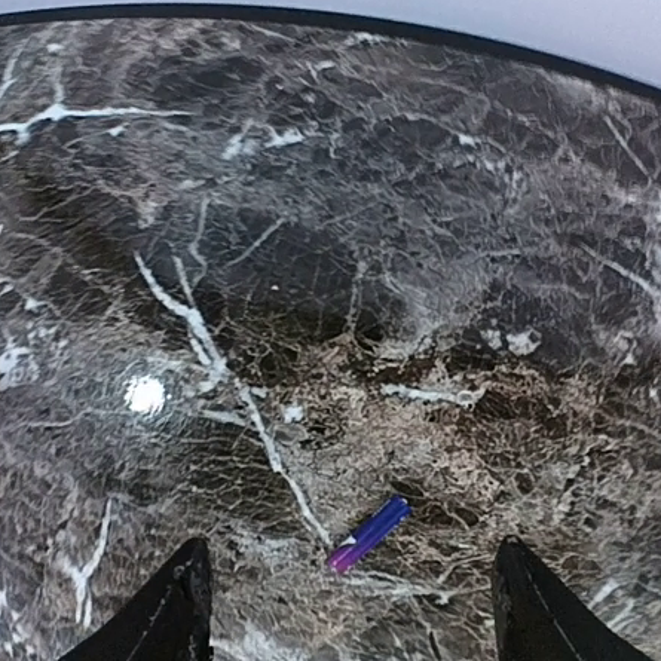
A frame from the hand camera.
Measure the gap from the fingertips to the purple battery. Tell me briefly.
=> approx 113mm
